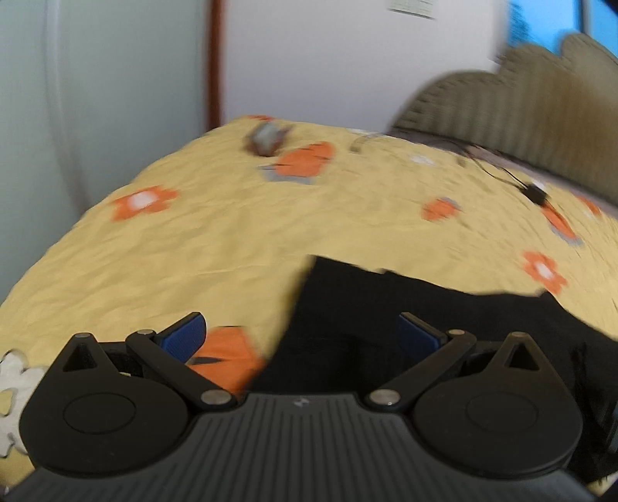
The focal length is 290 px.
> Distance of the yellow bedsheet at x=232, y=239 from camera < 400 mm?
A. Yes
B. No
A.
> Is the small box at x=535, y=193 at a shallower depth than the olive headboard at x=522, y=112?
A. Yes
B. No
A.
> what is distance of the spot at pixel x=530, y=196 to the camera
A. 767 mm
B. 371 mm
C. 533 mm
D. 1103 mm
C.
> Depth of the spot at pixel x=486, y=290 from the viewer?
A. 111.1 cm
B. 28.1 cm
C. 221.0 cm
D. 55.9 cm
B.
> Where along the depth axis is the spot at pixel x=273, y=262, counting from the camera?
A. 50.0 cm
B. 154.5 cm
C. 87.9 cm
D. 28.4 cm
D.
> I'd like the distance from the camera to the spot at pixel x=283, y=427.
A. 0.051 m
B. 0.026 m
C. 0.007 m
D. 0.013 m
A.
